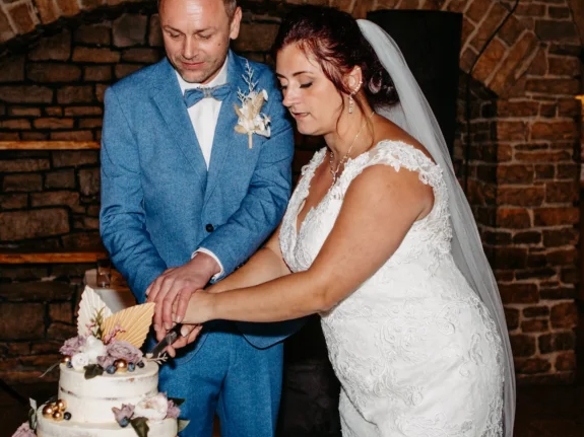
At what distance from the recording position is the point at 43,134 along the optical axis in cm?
540

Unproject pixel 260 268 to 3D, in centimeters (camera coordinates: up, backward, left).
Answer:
(-14, -224, 9)

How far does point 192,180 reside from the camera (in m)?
2.23

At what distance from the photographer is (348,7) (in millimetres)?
4946

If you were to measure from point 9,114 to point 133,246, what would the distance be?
3.61 metres

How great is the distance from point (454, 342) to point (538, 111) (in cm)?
372

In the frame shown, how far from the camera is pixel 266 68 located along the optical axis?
2427 mm

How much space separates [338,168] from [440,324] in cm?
48

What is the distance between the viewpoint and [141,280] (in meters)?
2.11

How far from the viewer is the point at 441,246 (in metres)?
2.06

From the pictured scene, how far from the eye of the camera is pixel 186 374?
7.23ft

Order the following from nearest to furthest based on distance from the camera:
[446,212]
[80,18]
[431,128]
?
1. [446,212]
2. [431,128]
3. [80,18]

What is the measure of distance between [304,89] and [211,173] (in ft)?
1.40

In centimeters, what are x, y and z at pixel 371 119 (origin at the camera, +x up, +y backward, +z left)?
(27, -212, -21)

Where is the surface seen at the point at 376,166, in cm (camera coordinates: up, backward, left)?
(13, -192, -20)

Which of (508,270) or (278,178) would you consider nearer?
(278,178)

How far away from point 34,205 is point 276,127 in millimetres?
3545

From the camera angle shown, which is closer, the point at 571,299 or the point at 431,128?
the point at 431,128

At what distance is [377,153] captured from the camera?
1955 mm

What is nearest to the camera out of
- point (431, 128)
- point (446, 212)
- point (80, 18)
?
point (446, 212)

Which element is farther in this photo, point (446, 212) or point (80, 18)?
point (80, 18)

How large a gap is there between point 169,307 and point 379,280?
0.54m

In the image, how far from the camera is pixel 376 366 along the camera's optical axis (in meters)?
2.06
